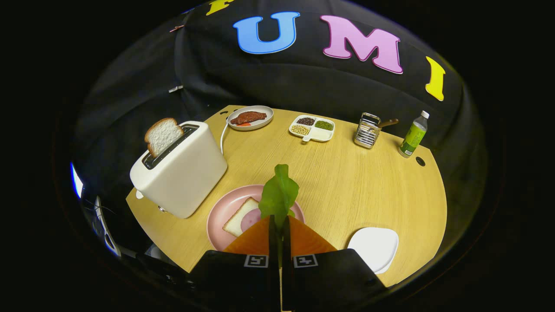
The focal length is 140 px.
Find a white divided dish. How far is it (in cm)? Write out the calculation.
Pixel: (318, 134)
Endpoints: (290, 124), (333, 133)
Span in the image = √((333 − 290)² + (133 − 124)²) = 44 px
Physical span ≈ 15.9 cm
Depth = focal length × physical span / span in the image = 140 × 15.9 / 44 = 50.6 cm
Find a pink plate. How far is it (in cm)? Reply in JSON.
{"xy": [220, 238], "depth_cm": 22.2}
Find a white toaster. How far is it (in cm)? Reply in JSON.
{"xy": [176, 177], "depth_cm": 21.4}
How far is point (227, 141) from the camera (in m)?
0.478
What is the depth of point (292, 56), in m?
0.437
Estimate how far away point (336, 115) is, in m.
0.602
